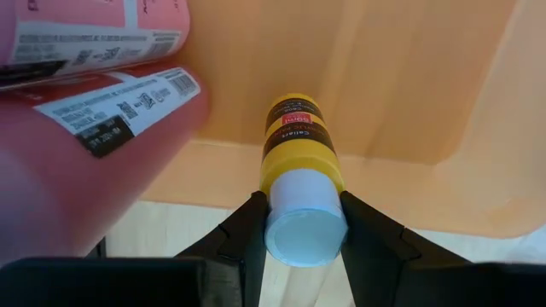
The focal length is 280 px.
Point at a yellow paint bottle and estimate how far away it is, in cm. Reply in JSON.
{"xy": [302, 186], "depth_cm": 9.3}
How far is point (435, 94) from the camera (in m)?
0.175
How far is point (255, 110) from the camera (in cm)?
18.1
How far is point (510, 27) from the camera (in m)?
0.159
